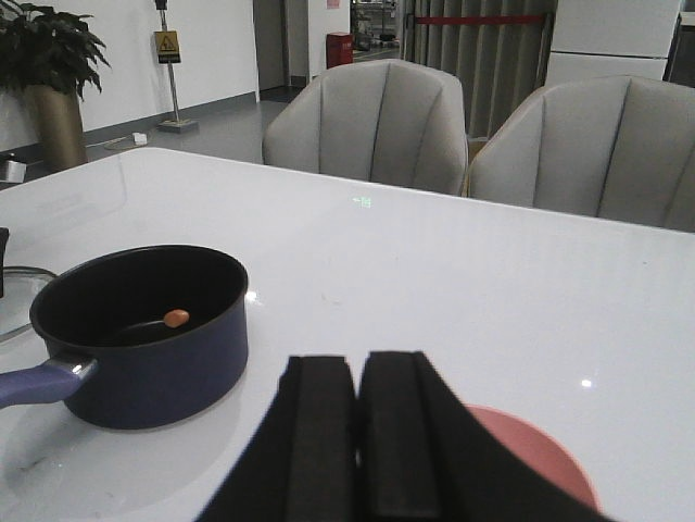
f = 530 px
How far is point x=128, y=362 from where the picture was taken? Give it in inches. Just the number. -> 15.1
what depth is point x=451, y=211 at
Give it in inches. Just the number. -> 33.2
How far away from the viewer does point x=614, y=171 sit? Give it in inches. Just the number. -> 41.6
How far back from the lens is point x=635, y=190? Give it in inches. Just the number. -> 40.5
